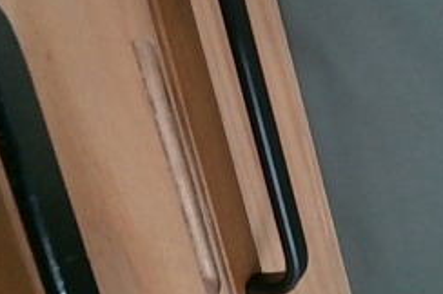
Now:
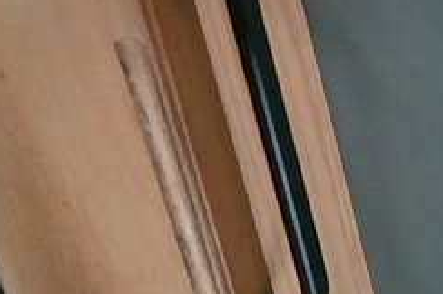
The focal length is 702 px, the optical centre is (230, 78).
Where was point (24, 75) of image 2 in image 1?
[65, 58]
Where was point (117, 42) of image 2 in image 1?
[132, 42]
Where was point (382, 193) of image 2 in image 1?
[355, 193]
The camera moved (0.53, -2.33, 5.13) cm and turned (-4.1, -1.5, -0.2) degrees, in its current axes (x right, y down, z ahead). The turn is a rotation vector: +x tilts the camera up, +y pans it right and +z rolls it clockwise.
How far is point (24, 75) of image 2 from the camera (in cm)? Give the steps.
Same point in image 1: (65, 58)
Lens distortion: small
Corrected for the turn = (65, 58) rotated by (4.1, 1.5, 0.2) degrees = (84, 7)
Disparity in y = 7 − 75 = -68 px
Pixels from centre = 7 − 78 = -71 px
Depth = (focal length × move down − pixels from centre × move ahead) / disparity = (702 × (-2.33) − (-71) × 5.13) / (-68) = (-1635.66 − (-364.23)) / (-68) = -1271.43 / (-68) = 18.7 cm
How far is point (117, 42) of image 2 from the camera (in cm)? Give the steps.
Same point in image 1: (132, 42)
Lens distortion: small
Corrected for the turn = (132, 42) rotated by (4.1, 1.5, 0.2) degrees = (150, -9)
Disparity in y = -9 − 42 = -51 px
Pixels from centre = -9 − 78 = -87 px
Depth = (focal length × move down − pixels from centre × move ahead) / disparity = (702 × (-2.33) − (-87) × 5.13) / (-51) = (-1635.66 − (-446.31)) / (-51) = -1189.35 / (-51) = 23.3 cm
